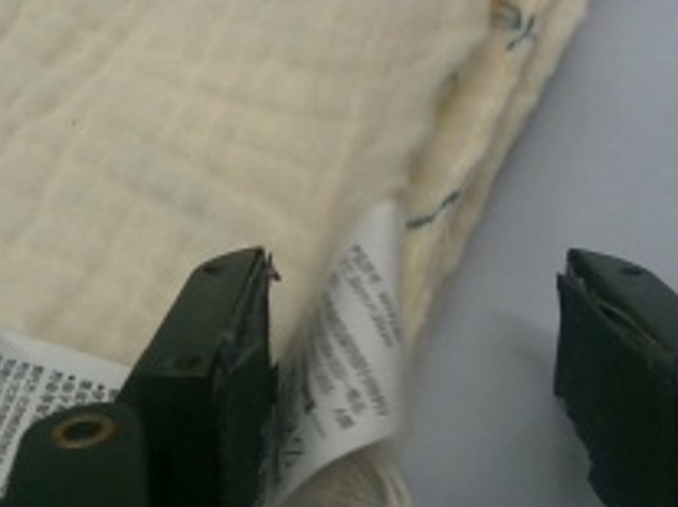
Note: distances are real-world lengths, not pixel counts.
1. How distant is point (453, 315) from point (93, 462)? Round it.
7 centimeters
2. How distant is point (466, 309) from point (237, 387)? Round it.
6 centimeters
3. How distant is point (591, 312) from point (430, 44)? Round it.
9 centimeters
